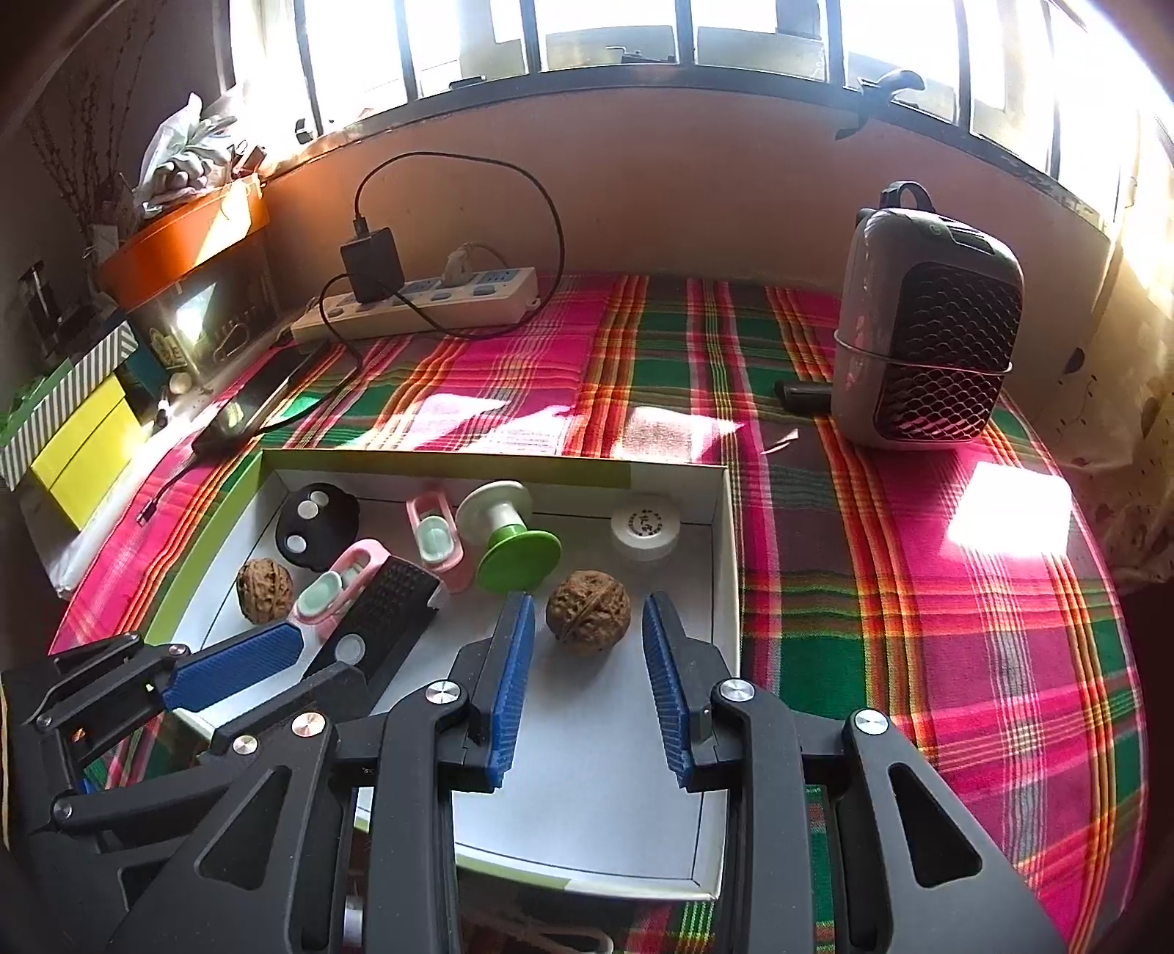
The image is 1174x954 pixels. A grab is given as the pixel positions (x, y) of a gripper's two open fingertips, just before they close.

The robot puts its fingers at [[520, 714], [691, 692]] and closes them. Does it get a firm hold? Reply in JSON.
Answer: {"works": false, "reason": "misses"}

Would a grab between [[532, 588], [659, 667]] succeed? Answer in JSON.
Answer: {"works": false, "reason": "blocked"}

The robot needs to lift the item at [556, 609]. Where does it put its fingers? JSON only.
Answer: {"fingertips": [[523, 633], [660, 613]]}

